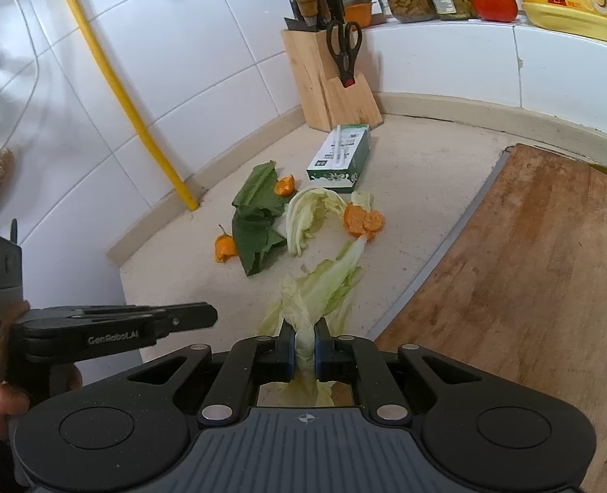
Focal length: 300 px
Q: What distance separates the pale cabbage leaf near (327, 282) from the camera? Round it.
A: About 16 centimetres from the camera.
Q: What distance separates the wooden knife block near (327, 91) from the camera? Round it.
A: About 45 centimetres from the camera.
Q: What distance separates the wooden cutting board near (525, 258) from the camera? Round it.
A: About 19 centimetres from the camera.
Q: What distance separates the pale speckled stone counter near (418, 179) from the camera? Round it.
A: About 34 centimetres from the camera.
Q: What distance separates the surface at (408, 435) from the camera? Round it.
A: About 5 centimetres from the camera.
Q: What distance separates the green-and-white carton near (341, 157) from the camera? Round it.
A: About 36 centimetres from the camera.
